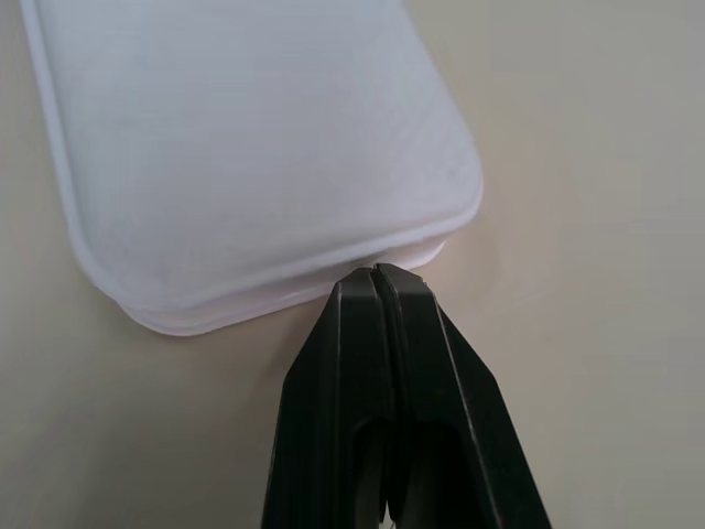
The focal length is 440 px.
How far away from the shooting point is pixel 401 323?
6.7 cm

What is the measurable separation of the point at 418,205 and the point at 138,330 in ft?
0.23

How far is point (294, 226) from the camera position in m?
0.09

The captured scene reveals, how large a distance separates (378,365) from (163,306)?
43 millimetres

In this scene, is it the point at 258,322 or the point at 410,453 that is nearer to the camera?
the point at 410,453

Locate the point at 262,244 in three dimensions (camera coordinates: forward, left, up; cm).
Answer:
(8.6, 1.7, 0.4)

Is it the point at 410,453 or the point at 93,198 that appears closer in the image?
the point at 410,453

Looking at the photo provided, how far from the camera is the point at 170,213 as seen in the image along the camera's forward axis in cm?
8.6

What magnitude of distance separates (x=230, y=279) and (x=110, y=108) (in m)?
0.05

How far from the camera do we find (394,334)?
0.07 meters

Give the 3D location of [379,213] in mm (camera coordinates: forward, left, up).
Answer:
(92, -7, 11)

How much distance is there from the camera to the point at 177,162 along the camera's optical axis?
9.0 cm

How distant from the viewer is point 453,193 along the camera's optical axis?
0.10m

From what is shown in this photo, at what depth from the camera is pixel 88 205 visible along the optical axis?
0.279 ft

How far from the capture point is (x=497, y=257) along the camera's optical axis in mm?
115

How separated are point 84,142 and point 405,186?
6.8 centimetres

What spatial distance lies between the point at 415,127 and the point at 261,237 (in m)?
0.05

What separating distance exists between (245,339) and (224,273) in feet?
0.07

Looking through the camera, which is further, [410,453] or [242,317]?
[242,317]

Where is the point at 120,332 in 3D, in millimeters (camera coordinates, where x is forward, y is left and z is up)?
(97, 51, -15)

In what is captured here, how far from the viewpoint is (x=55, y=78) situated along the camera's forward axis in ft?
0.31
